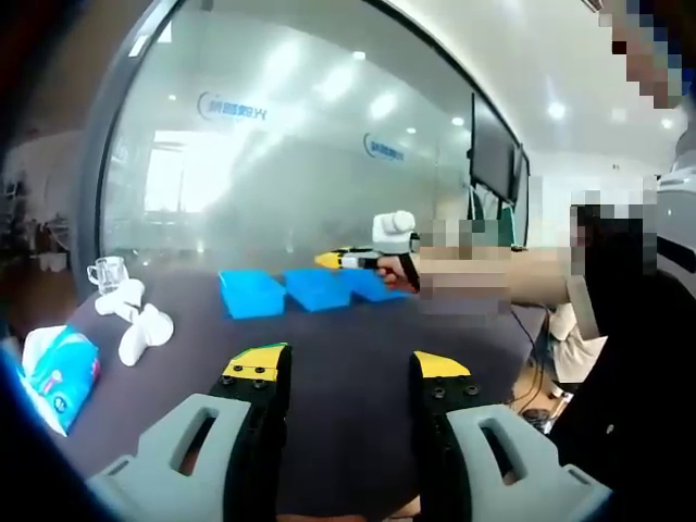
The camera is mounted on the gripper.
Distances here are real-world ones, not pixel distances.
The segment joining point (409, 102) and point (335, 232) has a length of 781mm.
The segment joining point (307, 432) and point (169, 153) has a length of 739mm.
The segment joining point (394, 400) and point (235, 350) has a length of 235mm.
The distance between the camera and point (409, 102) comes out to 969mm.
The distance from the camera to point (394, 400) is 232mm.
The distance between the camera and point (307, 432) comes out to 171mm.
